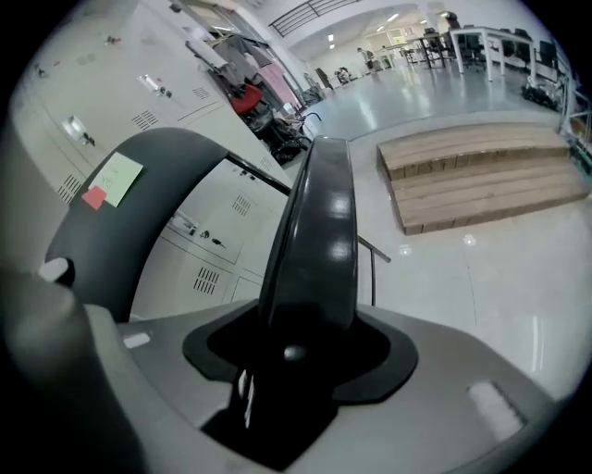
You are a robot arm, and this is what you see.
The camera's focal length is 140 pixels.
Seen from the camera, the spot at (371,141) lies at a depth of 33.5 in.
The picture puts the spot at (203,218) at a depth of 14.8 in.
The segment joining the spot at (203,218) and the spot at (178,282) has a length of 7.8 in.
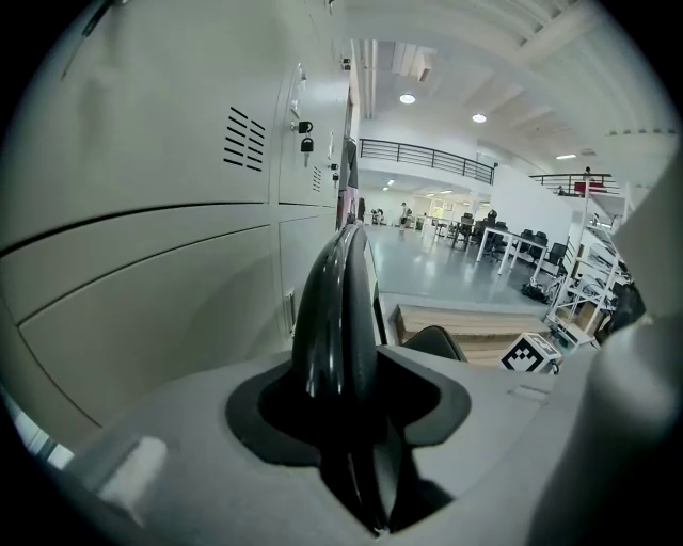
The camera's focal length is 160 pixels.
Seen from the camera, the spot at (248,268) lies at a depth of 7.2 in.
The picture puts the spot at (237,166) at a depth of 5.2 in.
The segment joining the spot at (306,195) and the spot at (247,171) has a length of 8.2 in.
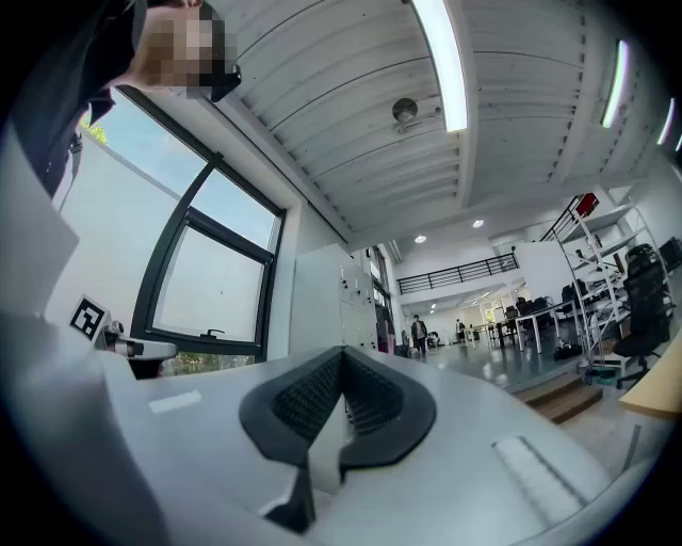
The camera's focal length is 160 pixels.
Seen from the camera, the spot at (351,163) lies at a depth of 63.2 in.
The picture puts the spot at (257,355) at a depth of 44.1 in.
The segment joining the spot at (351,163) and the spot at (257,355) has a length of 82.5 in.
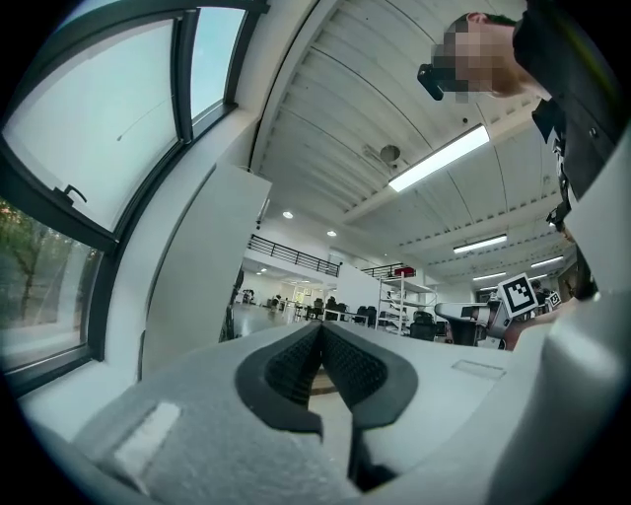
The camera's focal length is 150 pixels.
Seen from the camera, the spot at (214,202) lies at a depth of 30.9 in.
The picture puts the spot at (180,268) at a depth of 24.4 in.
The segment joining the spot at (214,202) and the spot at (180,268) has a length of 17.0 in.
